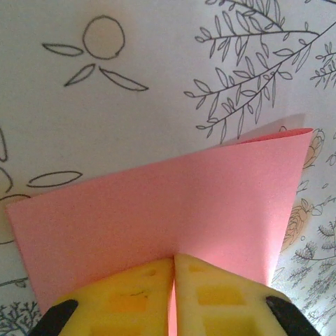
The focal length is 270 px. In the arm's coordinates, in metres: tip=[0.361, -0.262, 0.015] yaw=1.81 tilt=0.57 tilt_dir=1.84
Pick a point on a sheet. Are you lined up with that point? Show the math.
Sheet: pixel (171, 199)
Where the gripper would land: (171, 267)
Offset right in the picture ≈ -0.001 m
Offset up in the picture ≈ 0.029 m
Picture right, in the arm's axes = (cos(yaw), sin(yaw)) = (cos(1.81), sin(1.81)) = (-0.237, 0.972)
Picture up, in the arm's axes = (-sin(yaw), cos(yaw)) = (-0.972, -0.237)
Move = offset right × picture right + offset up × picture up = -0.001 × (-0.237, 0.972) + 0.029 × (-0.972, -0.237) = (-0.028, -0.008) m
Goal = tip + move = (0.361, -0.262) + (-0.028, -0.008) = (0.333, -0.270) m
Length of the move = √((-0.028)² + (-0.008)²) = 0.029 m
Lined up (within 0.02 m)? 0.029 ≥ 0.02, so no
